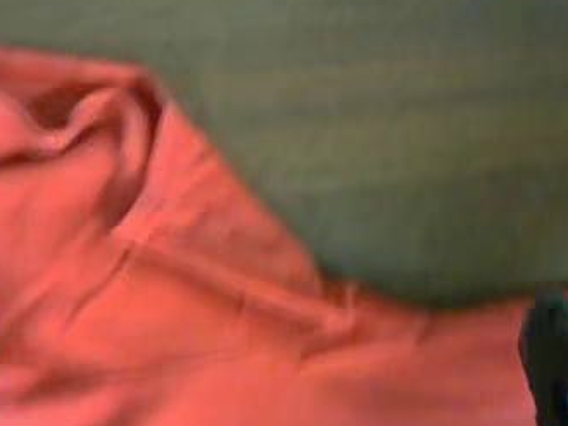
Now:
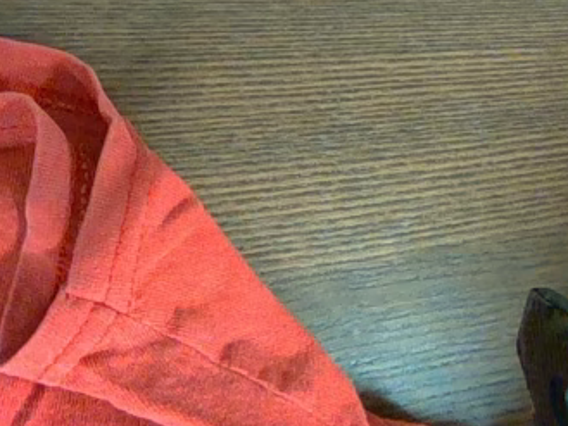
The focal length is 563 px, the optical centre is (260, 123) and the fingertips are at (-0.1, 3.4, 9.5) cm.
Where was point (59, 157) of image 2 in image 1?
[138, 126]
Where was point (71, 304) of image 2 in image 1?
[145, 202]
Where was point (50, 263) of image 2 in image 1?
[134, 180]
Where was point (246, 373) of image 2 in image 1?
[244, 246]
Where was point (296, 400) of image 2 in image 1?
[274, 262]
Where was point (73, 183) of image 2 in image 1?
[145, 139]
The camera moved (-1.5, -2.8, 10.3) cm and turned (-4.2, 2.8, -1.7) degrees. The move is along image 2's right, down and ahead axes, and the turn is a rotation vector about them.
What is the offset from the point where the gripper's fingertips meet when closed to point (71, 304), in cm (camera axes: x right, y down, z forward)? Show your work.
In image 1: (145, 202)
Lens distortion: small
Without the rotation = (145, 202) rotated by (4.2, -2.8, 1.7) degrees = (115, 157)
Shift in y = 157 − 304 = -147 px
Pixels from centre = 157 − 123 = 34 px
Depth = (focal length × move down − pixels from centre × move ahead) ÷ shift = (563 × (-2.8) − 34 × 10.3) ÷ (-147) = (-1576.4 − 350.2) ÷ (-147) = -1926.6 ÷ (-147) = 13.1 cm
Right of the camera = (x − centre x) × depth ÷ focal length = (71 − 260) × 13.1 ÷ 563 = -4.4 cm
Down from the camera = (y − centre y) × depth ÷ focal length = (304 − 123) × 13.1 ÷ 563 = 4.2 cm
Offset = (right, down, depth) − fingertips = (-4.4, 4.2, 13.1) − (-0.1, 3.4, 9.5) = (-4.3, 0.8, 3.6) cm
Between the fingers? no
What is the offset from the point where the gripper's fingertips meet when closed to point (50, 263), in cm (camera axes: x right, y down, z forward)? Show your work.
In image 1: (134, 180)
Lens distortion: small
Without the rotation = (134, 180) rotated by (4.2, -2.8, 1.7) degrees = (104, 135)
Shift in y = 135 − 263 = -128 px
Pixels from centre = 135 − 123 = 12 px
Depth = (focal length × move down − pixels from centre × move ahead) ÷ shift = (563 × (-2.8) − 12 × 10.3) ÷ (-128) = (-1576.4 − 123.6) ÷ (-128) = -1700 ÷ (-128) = 13.3 cm
Right of the camera = (x − centre x) × depth ÷ focal length = (50 − 260) × 13.3 ÷ 563 = -5.0 cm
Down from the camera = (y − centre y) × depth ÷ focal length = (263 − 123) × 13.3 ÷ 563 = 3.3 cm
Offset = (right, down, depth) − fingertips = (-5.0, 3.3, 13.3) − (-0.1, 3.4, 9.5) = (-4.9, -0.1, 3.8) cm
Between the fingers? no
